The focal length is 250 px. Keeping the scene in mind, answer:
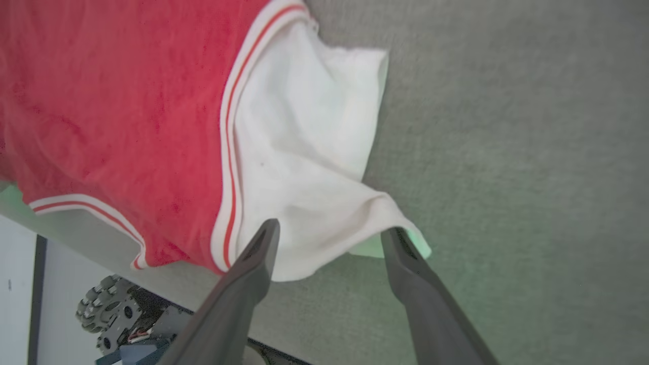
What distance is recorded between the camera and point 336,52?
0.127 metres

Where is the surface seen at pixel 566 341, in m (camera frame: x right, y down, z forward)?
(0.116, 0.077, 0.112)

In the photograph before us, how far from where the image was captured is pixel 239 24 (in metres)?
0.133

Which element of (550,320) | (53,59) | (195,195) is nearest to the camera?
(550,320)

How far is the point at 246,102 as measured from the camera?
13.0 cm

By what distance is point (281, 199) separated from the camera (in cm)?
12.8

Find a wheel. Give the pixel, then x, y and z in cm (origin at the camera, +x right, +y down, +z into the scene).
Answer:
(101, 303), at (-38.4, 21.4, 41.9)

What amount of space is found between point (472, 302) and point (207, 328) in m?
0.124

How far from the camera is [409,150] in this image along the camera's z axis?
0.128m

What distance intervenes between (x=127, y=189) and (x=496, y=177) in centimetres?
23.1

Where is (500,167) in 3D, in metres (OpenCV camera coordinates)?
(0.084, -0.006, 0.116)

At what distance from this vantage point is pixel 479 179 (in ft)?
0.390

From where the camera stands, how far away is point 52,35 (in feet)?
0.682

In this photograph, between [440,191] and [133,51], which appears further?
[133,51]

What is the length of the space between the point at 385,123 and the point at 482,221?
68 millimetres

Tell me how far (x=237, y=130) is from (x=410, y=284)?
11.2 centimetres

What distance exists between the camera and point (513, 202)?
11.5 centimetres
